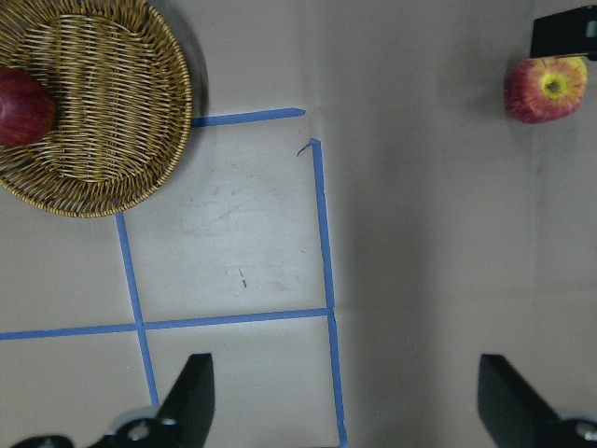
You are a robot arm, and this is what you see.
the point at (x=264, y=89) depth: 46.8 centimetres
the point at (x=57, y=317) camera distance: 53.1 centimetres
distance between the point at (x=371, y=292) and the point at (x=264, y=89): 26.3 centimetres
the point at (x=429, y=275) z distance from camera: 50.5 centimetres
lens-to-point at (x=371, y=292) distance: 51.2 centimetres
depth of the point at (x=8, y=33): 44.9 centimetres
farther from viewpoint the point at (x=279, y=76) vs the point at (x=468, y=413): The point at (x=468, y=413)
